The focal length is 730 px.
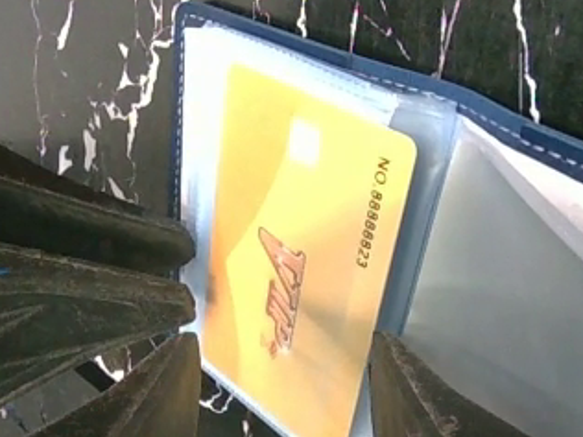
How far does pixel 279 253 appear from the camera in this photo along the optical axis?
0.557 ft

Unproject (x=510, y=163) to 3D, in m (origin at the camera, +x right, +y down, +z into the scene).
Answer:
(0.041, -0.010, 0.135)

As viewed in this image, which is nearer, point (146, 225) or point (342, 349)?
point (342, 349)

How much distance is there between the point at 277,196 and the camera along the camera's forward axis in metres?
0.165

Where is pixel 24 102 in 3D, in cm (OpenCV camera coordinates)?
(-9.7, -4.2, 26.5)

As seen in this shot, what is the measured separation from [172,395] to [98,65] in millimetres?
139

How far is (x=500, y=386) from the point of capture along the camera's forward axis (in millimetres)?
147

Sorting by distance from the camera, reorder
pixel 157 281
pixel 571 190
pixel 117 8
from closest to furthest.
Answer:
pixel 571 190 < pixel 157 281 < pixel 117 8

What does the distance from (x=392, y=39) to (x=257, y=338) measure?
8.1 centimetres

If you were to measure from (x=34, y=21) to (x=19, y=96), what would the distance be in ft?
0.108

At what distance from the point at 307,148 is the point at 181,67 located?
5.5 centimetres

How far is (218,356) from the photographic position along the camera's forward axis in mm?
198

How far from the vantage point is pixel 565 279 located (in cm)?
13.2

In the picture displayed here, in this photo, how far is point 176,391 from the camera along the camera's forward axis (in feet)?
0.395

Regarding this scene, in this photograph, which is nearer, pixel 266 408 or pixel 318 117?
pixel 318 117

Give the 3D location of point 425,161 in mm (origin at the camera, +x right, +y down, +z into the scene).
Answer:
(26, -11, 139)

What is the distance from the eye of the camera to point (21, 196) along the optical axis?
0.170 meters

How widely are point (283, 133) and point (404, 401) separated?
2.80 inches

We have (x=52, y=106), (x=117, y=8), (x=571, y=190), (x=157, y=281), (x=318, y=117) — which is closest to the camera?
(x=571, y=190)

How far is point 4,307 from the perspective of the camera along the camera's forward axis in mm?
165

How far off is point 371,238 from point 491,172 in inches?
1.08

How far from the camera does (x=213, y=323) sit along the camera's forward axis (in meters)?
0.197

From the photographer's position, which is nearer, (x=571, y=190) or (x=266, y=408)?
(x=571, y=190)
